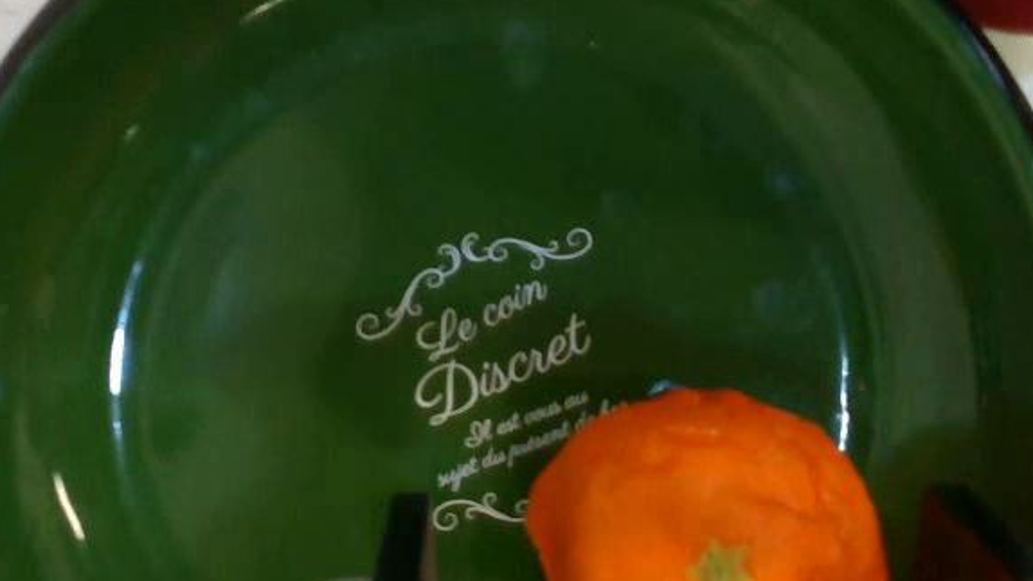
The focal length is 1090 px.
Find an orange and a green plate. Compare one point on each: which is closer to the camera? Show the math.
Orange: at (704, 522), depth ~ 18.5 cm
Green plate: at (335, 198), depth ~ 23.7 cm
Compare the depths: 18.5 < 23.7
Closer: orange
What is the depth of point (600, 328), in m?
0.235
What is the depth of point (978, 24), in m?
0.208
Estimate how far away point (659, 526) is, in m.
0.187
